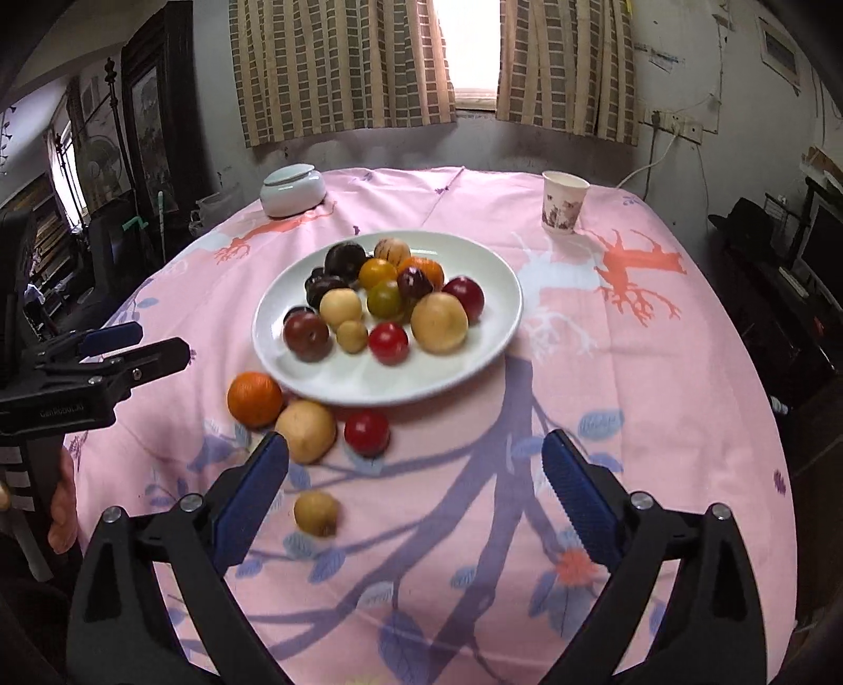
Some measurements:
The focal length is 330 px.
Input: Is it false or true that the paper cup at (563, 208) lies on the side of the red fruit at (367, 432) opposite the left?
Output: true
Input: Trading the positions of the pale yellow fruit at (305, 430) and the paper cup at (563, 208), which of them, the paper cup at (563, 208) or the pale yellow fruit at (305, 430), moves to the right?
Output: the pale yellow fruit
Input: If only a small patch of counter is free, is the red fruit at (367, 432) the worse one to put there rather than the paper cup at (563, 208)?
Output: no
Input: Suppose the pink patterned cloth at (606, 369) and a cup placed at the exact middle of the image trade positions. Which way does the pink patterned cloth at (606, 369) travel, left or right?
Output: left
